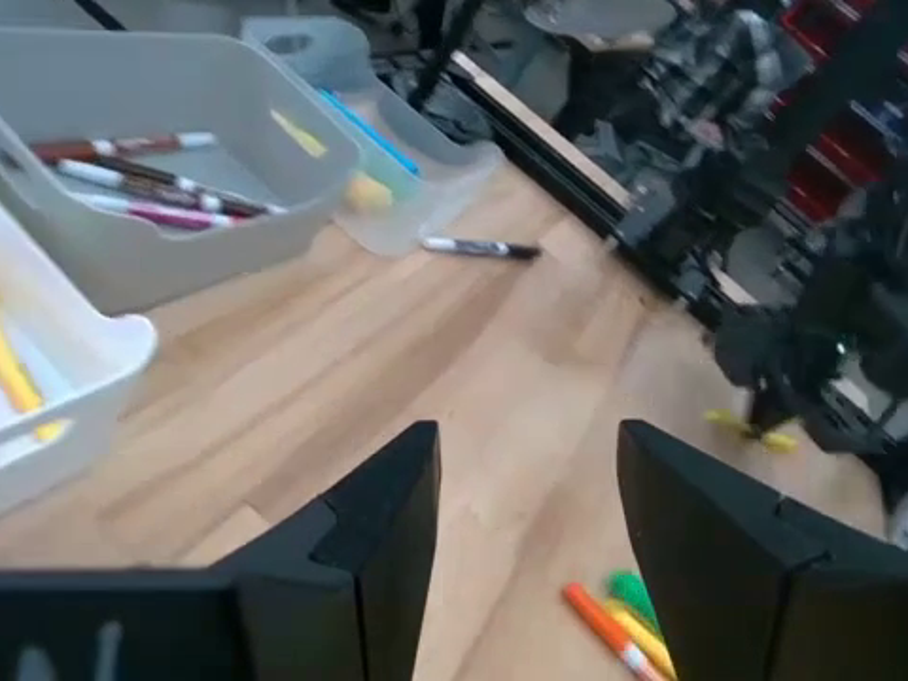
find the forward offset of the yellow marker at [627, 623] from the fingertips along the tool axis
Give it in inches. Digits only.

7.6

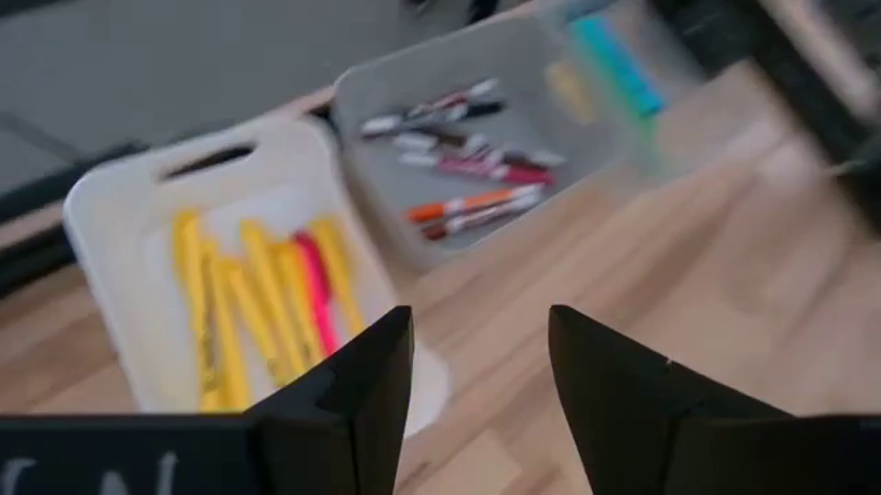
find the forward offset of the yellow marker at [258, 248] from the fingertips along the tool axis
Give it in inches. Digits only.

7.4

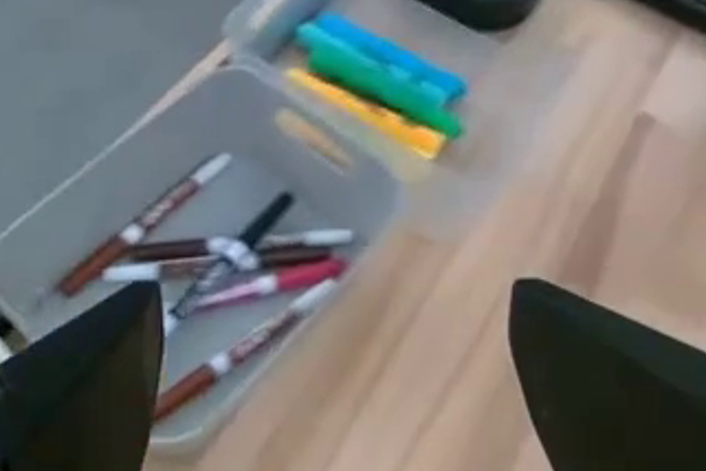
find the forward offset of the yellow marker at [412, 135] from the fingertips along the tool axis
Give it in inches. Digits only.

15.0

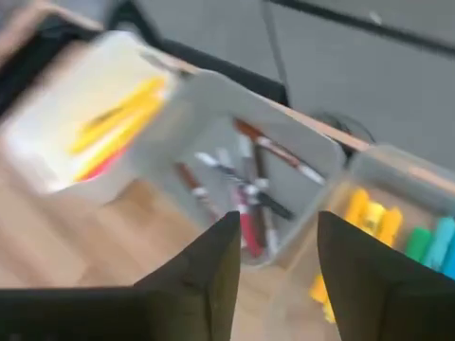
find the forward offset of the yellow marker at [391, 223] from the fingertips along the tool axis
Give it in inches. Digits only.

6.6

